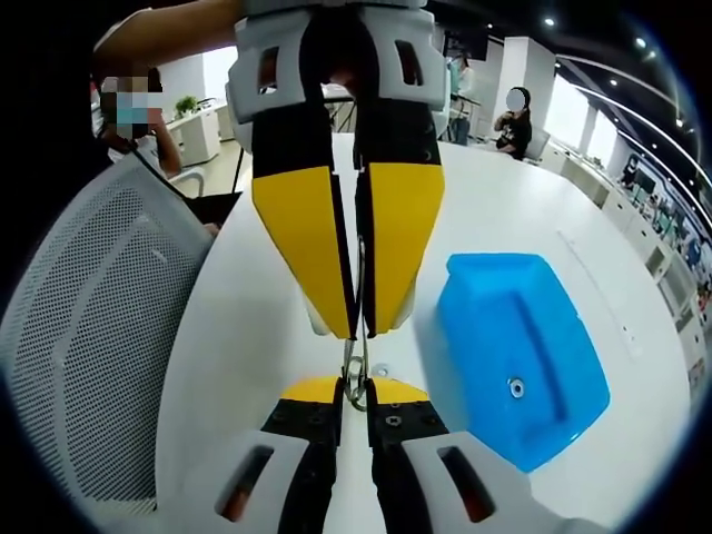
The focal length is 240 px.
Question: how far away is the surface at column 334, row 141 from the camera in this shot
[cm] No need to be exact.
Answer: 53

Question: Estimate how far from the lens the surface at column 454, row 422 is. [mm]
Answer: 134

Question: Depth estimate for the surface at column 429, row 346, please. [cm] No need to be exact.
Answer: 18

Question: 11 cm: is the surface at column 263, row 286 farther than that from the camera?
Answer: Yes.

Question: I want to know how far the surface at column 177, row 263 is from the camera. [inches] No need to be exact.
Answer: 8

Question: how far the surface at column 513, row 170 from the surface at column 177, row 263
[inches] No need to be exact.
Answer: 31

